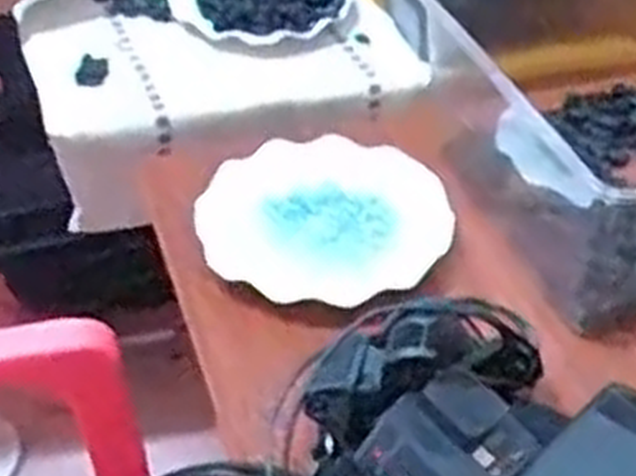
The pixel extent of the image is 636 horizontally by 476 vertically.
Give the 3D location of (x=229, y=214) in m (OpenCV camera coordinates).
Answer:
(-0.067, -0.018, 0.863)

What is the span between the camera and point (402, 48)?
118.7 centimetres

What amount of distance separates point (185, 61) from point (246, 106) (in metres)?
0.082

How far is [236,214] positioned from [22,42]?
0.470 meters

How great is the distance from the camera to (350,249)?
0.869 meters

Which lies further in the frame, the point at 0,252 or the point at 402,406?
the point at 0,252

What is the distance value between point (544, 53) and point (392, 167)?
253mm

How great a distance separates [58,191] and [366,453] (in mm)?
723

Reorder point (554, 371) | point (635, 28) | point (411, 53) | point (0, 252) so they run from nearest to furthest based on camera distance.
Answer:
point (554, 371), point (635, 28), point (411, 53), point (0, 252)

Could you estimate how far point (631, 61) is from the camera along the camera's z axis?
1095 millimetres

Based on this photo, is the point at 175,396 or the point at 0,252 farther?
the point at 175,396

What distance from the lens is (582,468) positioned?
632 mm

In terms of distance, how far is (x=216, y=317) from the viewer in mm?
857

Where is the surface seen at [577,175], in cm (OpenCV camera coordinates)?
(20.1, -4.9, 88.3)

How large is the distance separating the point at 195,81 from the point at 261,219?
0.292m

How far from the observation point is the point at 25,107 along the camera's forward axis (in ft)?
4.137

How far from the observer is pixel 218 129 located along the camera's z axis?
106.7 centimetres

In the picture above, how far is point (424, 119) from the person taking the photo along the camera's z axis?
41.08 inches

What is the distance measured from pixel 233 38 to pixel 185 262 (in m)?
0.331

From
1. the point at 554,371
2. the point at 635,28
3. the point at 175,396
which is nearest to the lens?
the point at 554,371

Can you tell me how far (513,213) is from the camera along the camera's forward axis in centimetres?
88.9

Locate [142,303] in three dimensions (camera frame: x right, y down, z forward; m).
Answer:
(-0.223, 0.084, 1.458)

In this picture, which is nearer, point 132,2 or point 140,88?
point 140,88
